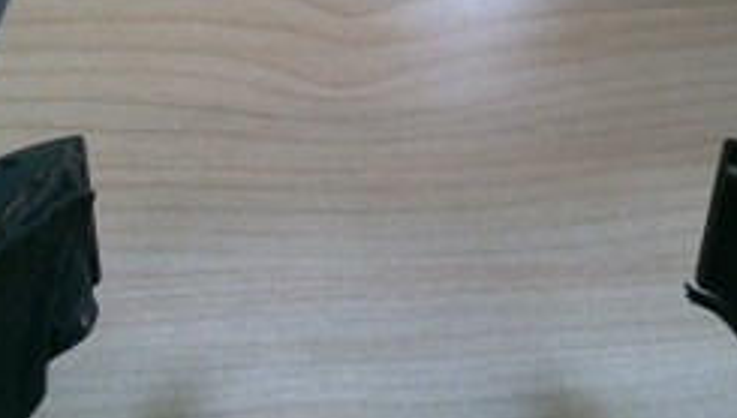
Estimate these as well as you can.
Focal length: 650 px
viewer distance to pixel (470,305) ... 12.7 cm
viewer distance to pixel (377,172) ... 14.2 cm
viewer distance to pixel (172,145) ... 14.1 cm
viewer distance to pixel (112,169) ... 13.6 cm
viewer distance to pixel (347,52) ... 16.0 cm
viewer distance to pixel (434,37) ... 16.5 cm
